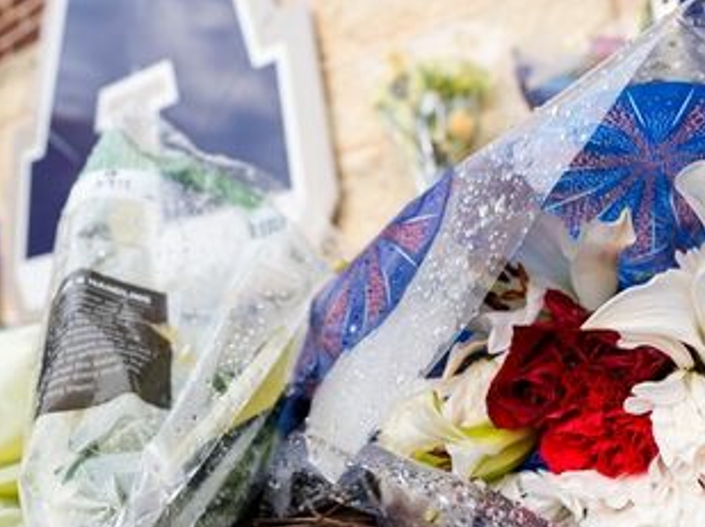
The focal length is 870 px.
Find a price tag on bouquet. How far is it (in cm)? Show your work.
Location: (103, 345)
Endpoints: (44, 414), (147, 288)
Apparent size = sqrt((147 - 44)**2 + (414 - 288)**2) = 163 px
Actual size ~ 8.9 cm
Depth = focal length * actual size / apparent size = 870 * 8.9 / 163 = 47.5 cm
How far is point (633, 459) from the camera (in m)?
0.373
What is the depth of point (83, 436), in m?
0.446
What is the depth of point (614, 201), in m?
0.386
